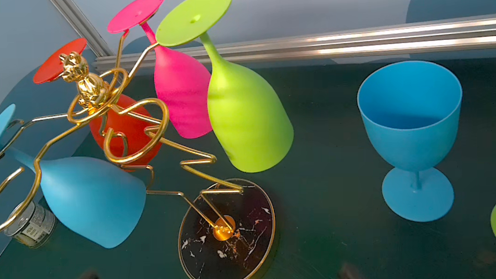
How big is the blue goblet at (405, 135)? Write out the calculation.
True span ~ 18.2 cm
Edges: (399, 215), (412, 60)
Apparent span = sqrt((412 - 399)**2 + (215 - 60)**2) = 156 px
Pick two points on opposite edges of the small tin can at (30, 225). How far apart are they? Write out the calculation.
True span ~ 7.4 cm
Edges: (19, 214), (46, 240)
Apparent span = sqrt((46 - 19)**2 + (240 - 214)**2) = 37 px
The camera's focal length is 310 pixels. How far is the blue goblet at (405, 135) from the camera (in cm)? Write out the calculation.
Distance = focal length * true span / apparent span = 310 * 18.2 / 156 = 36.2 cm
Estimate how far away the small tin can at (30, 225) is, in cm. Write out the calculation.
Distance = focal length * true span / apparent span = 310 * 7.4 / 37 = 62.0 cm
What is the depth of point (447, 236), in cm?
34.7
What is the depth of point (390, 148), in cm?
29.9
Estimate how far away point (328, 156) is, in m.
0.478
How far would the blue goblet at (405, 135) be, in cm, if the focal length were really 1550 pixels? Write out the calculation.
Distance = focal length * true span / apparent span = 1550 * 18.2 / 156 = 180.8 cm
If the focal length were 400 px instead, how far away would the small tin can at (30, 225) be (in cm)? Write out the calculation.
Distance = focal length * true span / apparent span = 400 * 7.4 / 37 = 80.0 cm
